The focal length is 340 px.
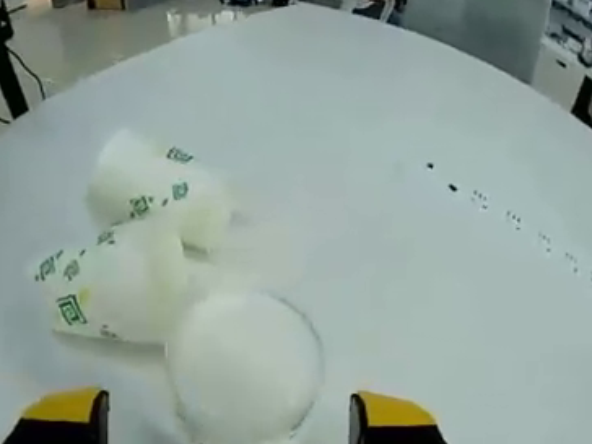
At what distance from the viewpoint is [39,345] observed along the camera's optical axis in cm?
16.1

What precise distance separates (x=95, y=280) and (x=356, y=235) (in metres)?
0.184

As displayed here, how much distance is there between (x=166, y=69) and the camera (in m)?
0.441

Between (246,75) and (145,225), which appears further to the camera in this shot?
(246,75)

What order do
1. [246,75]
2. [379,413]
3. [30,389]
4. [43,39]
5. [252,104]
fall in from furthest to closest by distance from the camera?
[43,39]
[246,75]
[252,104]
[30,389]
[379,413]

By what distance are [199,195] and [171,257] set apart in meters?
0.050

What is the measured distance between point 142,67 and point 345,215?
395 mm

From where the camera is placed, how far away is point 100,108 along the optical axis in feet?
1.169

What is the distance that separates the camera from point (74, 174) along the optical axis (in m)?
0.270

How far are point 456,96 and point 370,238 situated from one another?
0.368 m

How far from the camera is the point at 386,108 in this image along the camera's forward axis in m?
0.408

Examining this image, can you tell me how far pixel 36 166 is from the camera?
0.274m

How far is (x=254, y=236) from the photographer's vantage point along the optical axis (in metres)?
0.245

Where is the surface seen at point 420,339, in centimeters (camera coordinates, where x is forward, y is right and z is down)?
(20.4, 8.4, 7.4)

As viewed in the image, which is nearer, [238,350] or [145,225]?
[238,350]

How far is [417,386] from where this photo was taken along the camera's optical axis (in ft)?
0.597

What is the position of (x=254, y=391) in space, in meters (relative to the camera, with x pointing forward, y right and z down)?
(0.100, -0.011, 0.054)

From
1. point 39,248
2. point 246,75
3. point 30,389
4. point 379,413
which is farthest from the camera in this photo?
point 246,75

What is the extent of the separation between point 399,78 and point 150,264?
480 mm

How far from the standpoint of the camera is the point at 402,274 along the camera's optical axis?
0.780ft

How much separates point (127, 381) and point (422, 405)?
6.82 inches

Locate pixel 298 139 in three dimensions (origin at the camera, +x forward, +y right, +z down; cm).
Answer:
(33.6, 0.4, -8.3)

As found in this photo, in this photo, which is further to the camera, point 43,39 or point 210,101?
point 43,39
